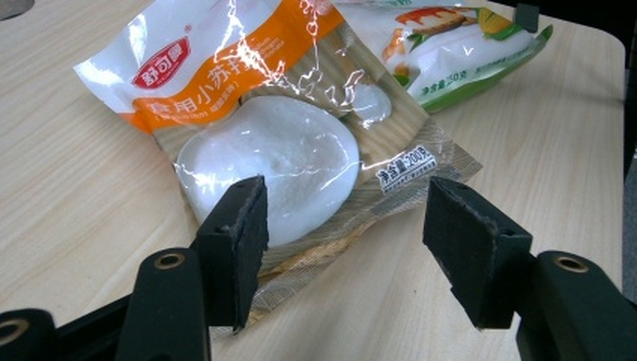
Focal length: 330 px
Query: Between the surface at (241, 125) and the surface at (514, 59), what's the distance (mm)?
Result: That's roughly 180 mm.
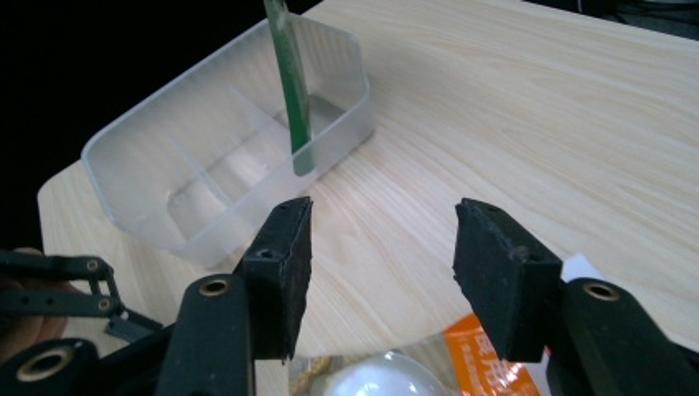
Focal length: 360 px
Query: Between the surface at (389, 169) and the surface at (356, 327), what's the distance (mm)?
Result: That's roughly 143 mm.
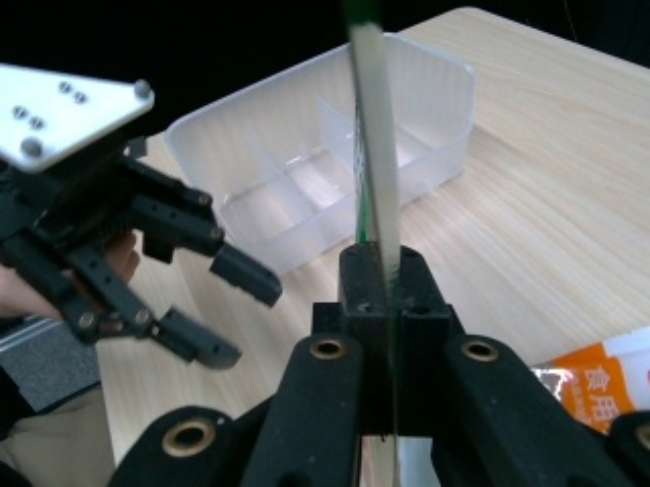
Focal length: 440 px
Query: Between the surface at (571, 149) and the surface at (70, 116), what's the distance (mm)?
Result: That's roughly 400 mm.
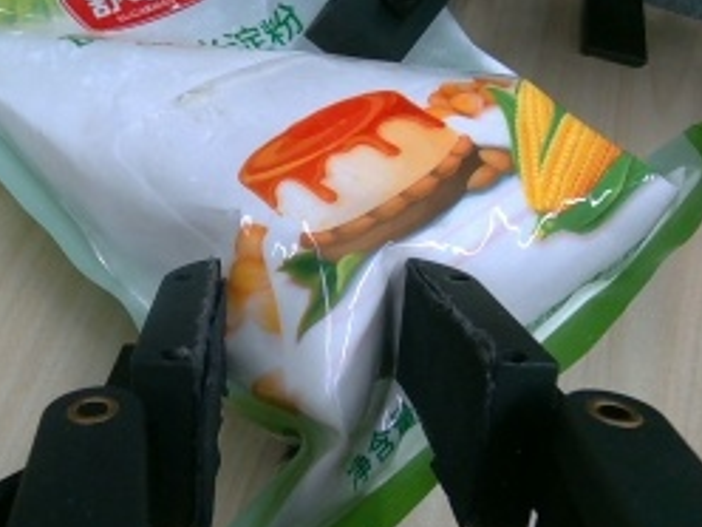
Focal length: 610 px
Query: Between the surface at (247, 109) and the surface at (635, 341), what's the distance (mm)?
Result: That's roughly 120 mm.
